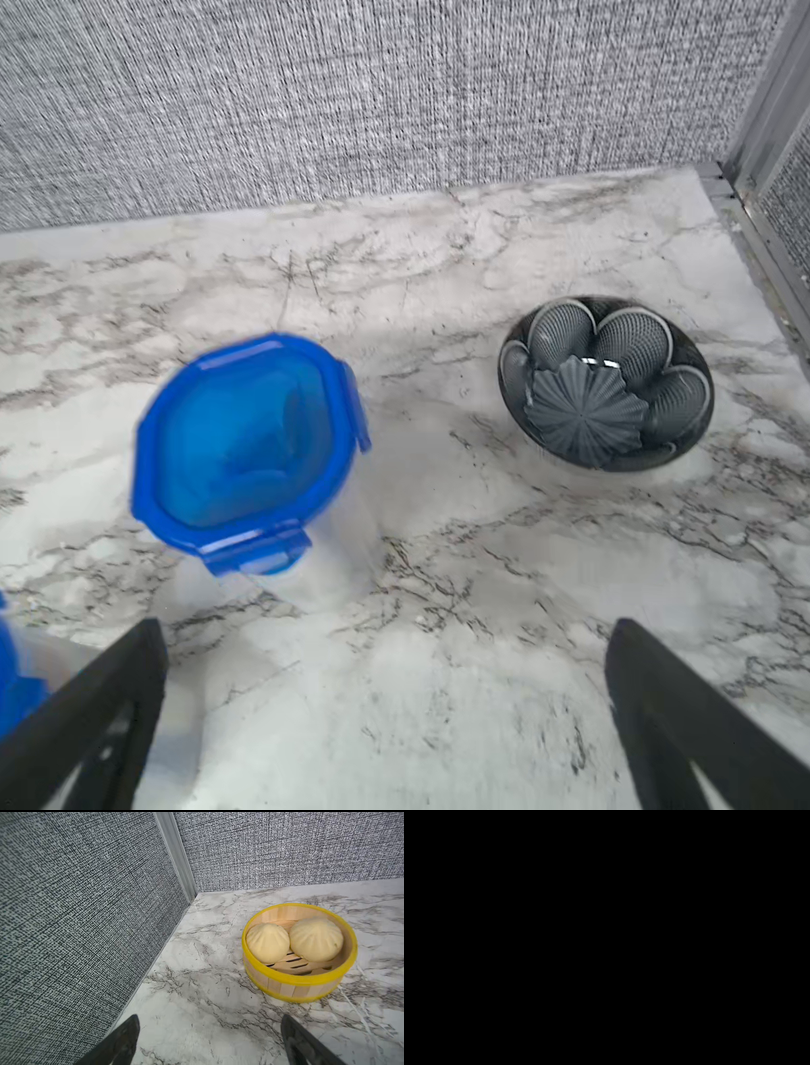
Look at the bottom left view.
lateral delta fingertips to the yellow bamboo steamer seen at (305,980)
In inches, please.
4.9 in to the right.
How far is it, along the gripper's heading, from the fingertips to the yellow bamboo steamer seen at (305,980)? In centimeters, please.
Approximately 7.6 cm.
